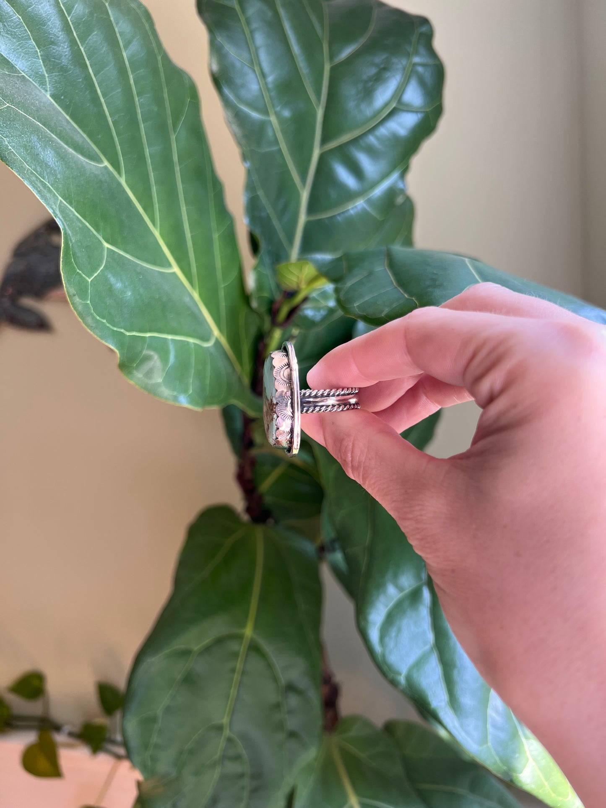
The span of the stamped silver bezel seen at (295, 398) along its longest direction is 0.028 metres.
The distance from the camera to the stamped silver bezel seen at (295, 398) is 0.159 metres.
